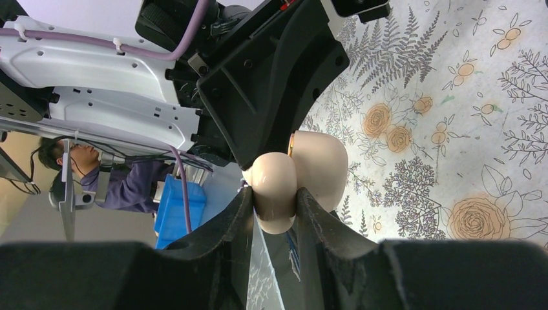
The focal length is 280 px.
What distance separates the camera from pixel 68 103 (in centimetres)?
37.1

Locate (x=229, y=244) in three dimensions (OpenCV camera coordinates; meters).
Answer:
(-0.013, 0.023, 0.074)

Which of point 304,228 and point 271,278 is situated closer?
point 304,228

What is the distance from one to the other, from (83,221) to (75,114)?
6.752 ft

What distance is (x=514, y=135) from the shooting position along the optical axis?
0.196 m

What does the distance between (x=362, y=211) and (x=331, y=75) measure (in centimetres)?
16.3

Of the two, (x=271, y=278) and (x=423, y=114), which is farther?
(x=271, y=278)

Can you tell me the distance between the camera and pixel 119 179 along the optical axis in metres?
1.304

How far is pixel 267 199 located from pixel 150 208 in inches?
57.65

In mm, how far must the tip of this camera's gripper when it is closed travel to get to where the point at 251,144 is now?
30

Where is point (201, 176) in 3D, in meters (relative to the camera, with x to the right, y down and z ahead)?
(-0.262, 0.065, 0.980)

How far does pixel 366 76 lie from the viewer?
0.346 meters

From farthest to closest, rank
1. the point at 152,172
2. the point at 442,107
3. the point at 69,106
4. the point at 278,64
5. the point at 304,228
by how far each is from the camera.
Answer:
the point at 152,172 > the point at 69,106 > the point at 442,107 > the point at 278,64 > the point at 304,228

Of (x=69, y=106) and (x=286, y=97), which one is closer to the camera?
(x=286, y=97)

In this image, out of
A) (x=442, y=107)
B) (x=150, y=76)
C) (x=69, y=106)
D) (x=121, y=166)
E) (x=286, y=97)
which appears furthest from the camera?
(x=121, y=166)

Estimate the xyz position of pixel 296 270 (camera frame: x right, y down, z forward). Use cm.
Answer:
(2.6, 15.1, 37.6)

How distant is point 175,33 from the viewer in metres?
0.233

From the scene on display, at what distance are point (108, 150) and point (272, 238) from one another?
583mm

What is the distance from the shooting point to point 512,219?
186 mm

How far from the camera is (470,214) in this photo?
0.686 ft

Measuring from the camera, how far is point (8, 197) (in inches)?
101.78

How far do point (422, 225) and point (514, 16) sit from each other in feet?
0.583

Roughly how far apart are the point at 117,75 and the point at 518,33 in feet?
1.212

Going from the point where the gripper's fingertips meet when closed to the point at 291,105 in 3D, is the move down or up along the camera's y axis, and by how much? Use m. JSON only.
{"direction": "up", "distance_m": 0.053}

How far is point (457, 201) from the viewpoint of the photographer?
0.718ft

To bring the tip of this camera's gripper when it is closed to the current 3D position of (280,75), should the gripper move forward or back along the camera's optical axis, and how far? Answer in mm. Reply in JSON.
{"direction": "forward", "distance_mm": 19}

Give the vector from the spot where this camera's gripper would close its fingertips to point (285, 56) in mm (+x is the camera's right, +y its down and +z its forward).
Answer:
(6, -81, 22)
